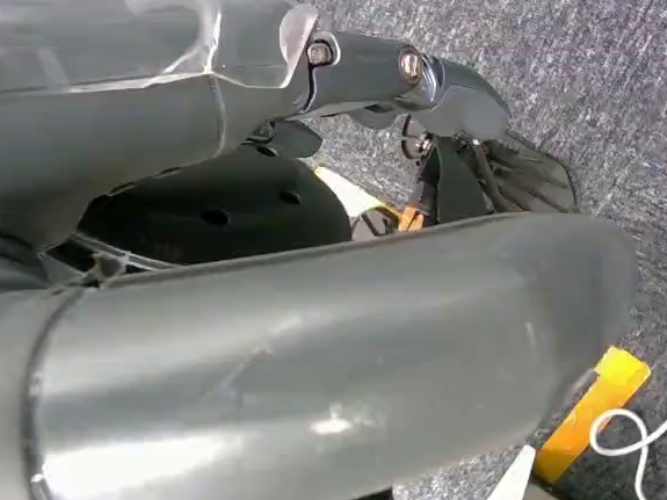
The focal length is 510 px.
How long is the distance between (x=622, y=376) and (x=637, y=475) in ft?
0.464

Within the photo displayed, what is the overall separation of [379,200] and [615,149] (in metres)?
0.321

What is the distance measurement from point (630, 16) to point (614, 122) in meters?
0.110

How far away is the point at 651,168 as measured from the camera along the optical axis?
1.750ft

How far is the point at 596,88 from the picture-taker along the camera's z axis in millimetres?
544

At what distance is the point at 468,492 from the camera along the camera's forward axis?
2.619 feet

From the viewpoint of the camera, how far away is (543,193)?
0.595 m

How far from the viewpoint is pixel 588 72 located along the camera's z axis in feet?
1.788

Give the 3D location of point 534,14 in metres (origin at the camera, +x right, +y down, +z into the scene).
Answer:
(0.232, -0.272, 0.562)

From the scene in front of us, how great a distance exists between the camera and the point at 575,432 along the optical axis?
65.8 cm

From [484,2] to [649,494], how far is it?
0.663 m

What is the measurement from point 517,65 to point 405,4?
0.170 m

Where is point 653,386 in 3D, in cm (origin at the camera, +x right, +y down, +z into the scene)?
(39.8, 17.1, 59.1)

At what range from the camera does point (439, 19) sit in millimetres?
624

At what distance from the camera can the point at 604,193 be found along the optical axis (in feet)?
1.860

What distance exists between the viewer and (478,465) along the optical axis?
774 mm

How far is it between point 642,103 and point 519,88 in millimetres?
137

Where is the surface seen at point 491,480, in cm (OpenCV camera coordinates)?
(24.8, 36.3, 76.7)
